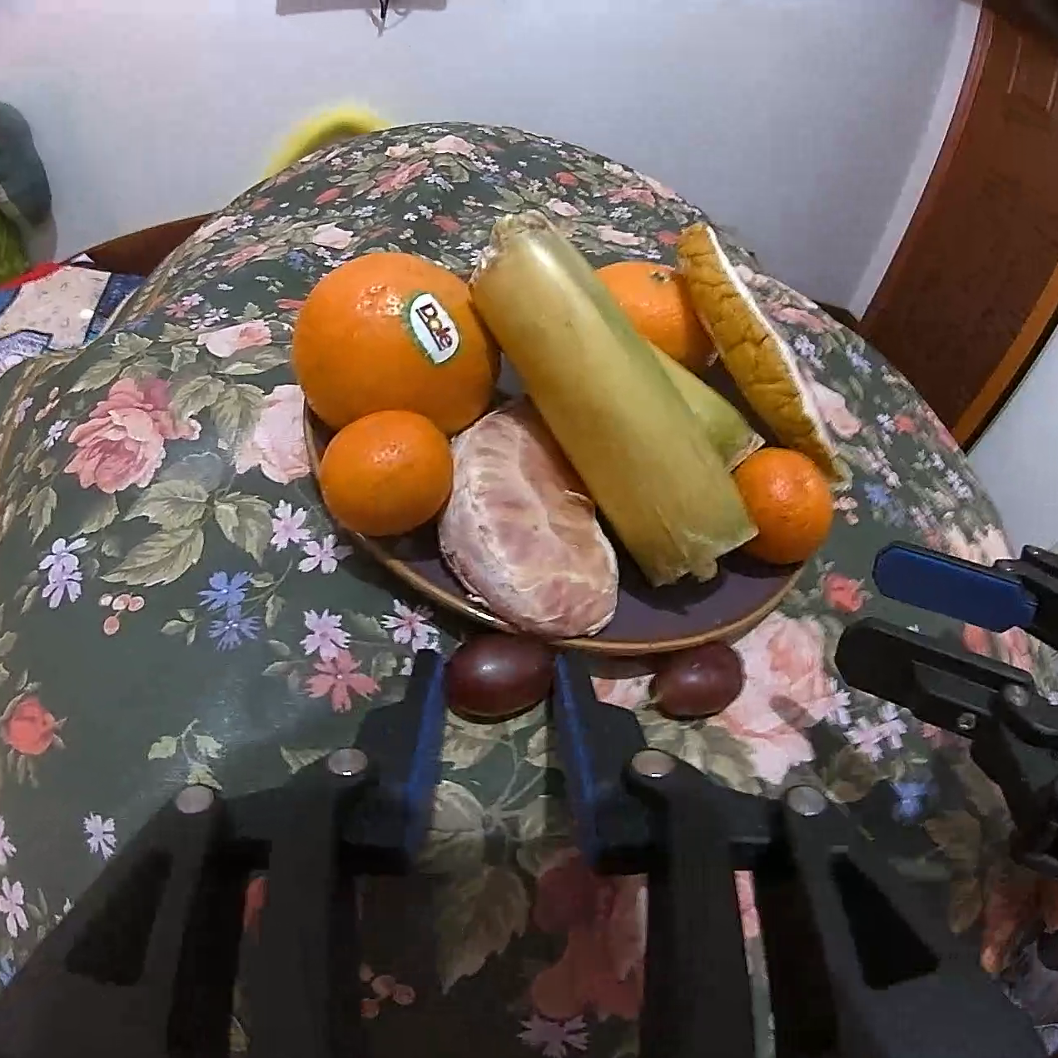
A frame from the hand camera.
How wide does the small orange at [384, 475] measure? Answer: 3.3 centimeters
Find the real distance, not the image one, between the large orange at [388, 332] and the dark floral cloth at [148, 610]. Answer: 10.0 centimeters
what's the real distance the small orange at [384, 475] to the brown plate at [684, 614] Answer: 9.1 centimeters
